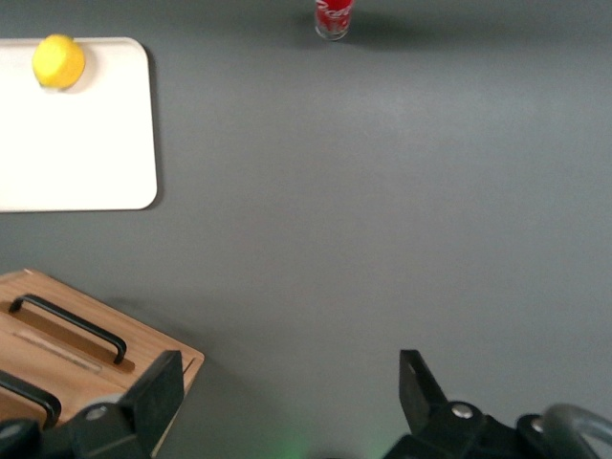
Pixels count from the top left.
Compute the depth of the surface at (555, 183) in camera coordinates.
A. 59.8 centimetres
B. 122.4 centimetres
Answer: A. 59.8 centimetres
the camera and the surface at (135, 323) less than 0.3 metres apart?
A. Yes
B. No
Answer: B. No
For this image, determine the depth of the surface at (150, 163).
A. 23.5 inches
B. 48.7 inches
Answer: A. 23.5 inches
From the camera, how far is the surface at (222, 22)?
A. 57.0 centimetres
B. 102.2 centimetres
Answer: A. 57.0 centimetres
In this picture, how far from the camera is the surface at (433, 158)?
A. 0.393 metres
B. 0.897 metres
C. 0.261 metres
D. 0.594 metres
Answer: D. 0.594 metres
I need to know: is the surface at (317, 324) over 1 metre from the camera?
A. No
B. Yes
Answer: A. No
